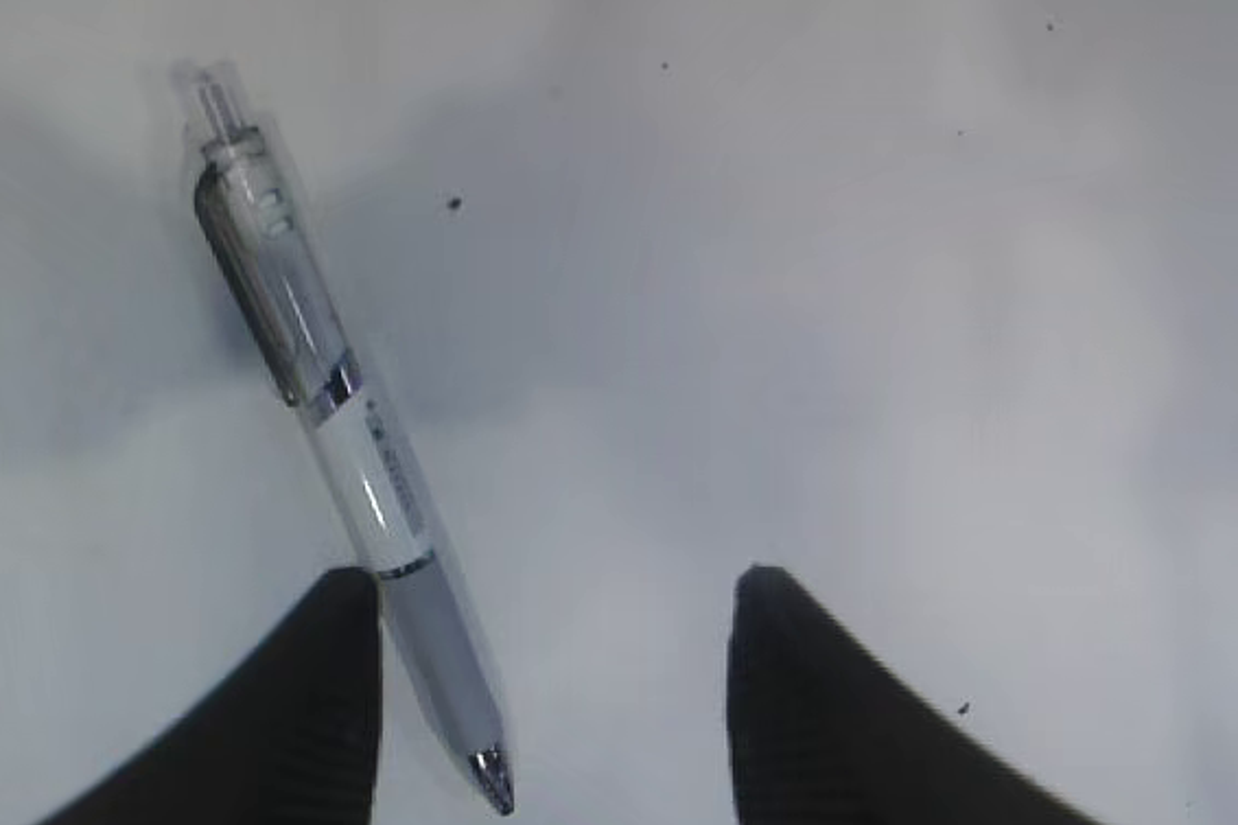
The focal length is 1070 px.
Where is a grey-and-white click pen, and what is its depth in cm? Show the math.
Pixel: (351, 454)
Edge pixels: (184, 75), (513, 791)
Size in pixels = √((513 − 184)² + (791 − 75)²) = 788 px
Actual size ≈ 14.9 cm
Depth = focal length × actual size / size in pixels = 1070 × 14.9 / 788 = 20.2 cm
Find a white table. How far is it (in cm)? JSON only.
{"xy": [889, 309], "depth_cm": 24.4}
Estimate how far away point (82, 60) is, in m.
0.185
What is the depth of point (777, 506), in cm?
23.6
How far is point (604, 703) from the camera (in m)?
0.223
